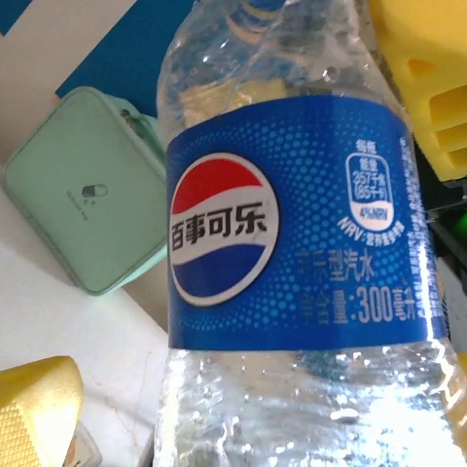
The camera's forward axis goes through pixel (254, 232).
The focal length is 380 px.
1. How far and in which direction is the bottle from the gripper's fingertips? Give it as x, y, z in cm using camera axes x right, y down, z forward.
0.7, -1.7, -3.7
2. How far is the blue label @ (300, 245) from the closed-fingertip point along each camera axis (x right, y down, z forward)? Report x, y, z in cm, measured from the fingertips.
0.5, -3.3, -3.4
